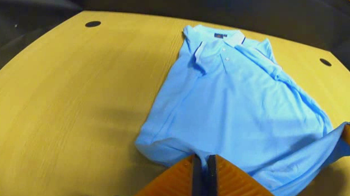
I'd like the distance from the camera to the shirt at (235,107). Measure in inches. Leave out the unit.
11.4

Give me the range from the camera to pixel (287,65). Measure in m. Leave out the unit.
0.422

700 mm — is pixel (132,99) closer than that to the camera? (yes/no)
Yes

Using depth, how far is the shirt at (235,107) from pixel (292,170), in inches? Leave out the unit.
6.1

